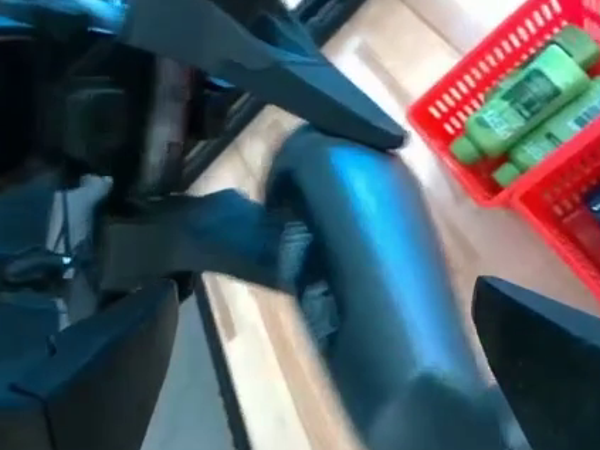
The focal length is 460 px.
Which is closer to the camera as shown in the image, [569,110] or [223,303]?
[569,110]

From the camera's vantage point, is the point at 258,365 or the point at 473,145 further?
the point at 258,365

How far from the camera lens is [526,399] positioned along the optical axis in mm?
88

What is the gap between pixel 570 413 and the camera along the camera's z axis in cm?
7.7

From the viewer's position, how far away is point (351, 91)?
0.401 ft

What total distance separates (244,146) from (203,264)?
0.46 m

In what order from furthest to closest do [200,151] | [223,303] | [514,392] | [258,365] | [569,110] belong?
[200,151], [223,303], [258,365], [569,110], [514,392]

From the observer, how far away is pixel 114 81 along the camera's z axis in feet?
0.48

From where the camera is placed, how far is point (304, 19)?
565 mm

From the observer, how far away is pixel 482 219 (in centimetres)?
36.6

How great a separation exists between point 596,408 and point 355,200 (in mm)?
54

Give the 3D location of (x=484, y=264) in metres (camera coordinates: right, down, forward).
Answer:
(0.142, 0.031, 0.354)

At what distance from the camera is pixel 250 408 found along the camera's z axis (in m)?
0.46

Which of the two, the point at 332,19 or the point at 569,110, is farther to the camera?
the point at 332,19

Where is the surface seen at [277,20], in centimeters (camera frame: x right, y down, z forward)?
(-0.7, -6.4, 14.3)

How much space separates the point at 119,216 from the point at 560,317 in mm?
131

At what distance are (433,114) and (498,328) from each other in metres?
0.31

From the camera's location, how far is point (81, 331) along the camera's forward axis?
0.08 metres

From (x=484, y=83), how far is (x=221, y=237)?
0.998 ft

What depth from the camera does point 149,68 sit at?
0.486 ft

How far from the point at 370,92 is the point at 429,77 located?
0.07 m

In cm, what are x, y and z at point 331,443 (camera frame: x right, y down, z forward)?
(2.6, 18.5, 38.8)

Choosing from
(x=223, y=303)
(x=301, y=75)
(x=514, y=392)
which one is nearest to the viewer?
(x=514, y=392)
